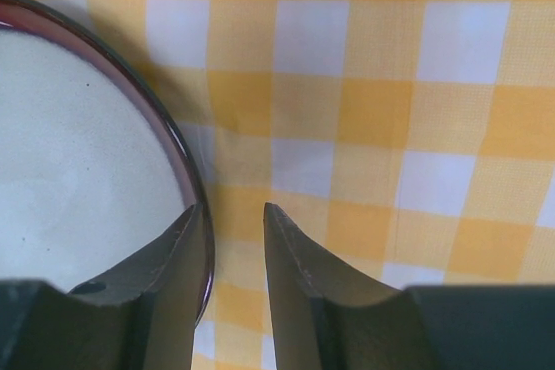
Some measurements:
Which is closer, the cloth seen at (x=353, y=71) or the plate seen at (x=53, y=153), to the gripper fingertips? Reply in plain English.
Answer:
The answer is the cloth.
